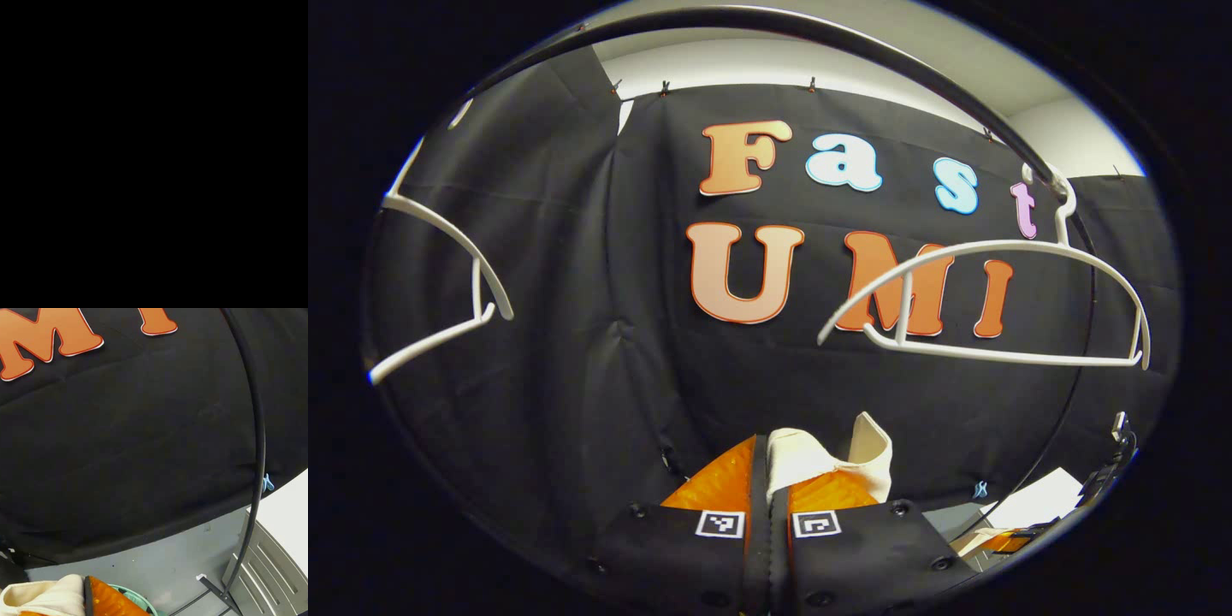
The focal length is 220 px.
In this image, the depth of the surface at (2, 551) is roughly 76.3 cm.
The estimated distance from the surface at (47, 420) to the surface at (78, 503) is 41.6 cm.
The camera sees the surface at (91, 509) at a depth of 88.6 cm.
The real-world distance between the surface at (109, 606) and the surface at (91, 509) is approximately 84.7 cm.
